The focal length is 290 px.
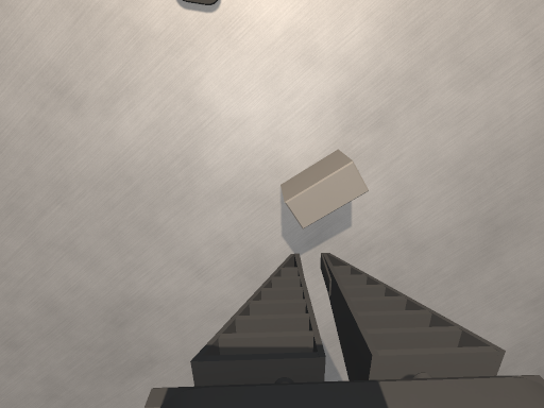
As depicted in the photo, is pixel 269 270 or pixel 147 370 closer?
pixel 269 270

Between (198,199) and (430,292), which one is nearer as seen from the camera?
(198,199)

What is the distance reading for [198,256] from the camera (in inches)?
9.24

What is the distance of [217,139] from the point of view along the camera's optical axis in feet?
0.660

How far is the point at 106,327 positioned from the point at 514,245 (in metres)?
0.355

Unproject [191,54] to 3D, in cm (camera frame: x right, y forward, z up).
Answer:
(-4.9, 18.1, 9.2)

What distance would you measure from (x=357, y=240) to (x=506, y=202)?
0.388ft

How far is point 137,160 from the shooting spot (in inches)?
8.03

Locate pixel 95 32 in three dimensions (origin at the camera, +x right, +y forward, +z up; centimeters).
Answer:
(-10.5, 17.4, 10.2)

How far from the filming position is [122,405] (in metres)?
0.294

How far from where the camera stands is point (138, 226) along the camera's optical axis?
22.3cm

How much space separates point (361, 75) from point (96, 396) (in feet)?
1.214

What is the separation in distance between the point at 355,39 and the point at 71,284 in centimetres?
27.8

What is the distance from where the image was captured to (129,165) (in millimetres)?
205

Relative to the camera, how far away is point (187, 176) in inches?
8.26

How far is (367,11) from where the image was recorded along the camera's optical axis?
17.7 cm

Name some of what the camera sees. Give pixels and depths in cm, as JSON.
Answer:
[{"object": "block", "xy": [323, 188], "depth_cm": 17.9}]

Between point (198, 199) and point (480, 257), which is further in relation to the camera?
point (480, 257)
